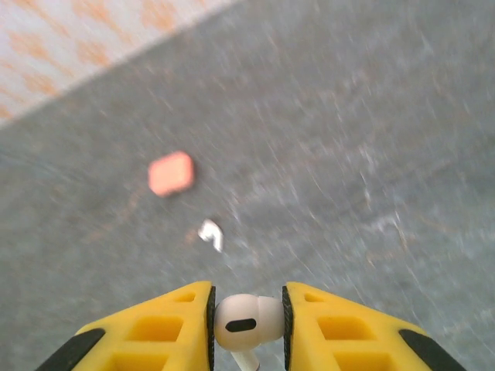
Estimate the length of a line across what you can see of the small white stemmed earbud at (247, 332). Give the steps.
Physical size ~ 2.0 cm
Edges: (214, 330), (282, 335)
Size in pixels = sqrt((282 - 214)**2 + (335 - 330)**2) = 68 px
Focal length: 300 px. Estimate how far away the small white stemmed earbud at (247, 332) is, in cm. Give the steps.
Distance from the camera = focal length * physical size / size in pixels = 300 * 2.0 / 68 = 8.8 cm
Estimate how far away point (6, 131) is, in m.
0.643
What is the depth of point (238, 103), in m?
0.380
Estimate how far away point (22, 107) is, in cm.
62.0
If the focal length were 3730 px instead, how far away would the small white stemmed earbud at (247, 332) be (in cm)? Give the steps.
Distance from the camera = focal length * physical size / size in pixels = 3730 * 2.0 / 68 = 109.7 cm
